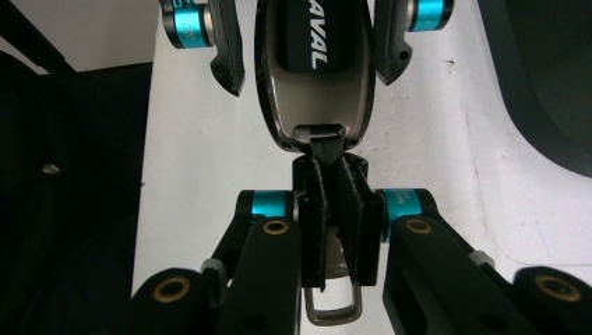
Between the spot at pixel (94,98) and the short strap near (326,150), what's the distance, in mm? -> 429
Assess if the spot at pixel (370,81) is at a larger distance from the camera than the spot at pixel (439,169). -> No.
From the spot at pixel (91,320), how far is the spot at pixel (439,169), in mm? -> 370
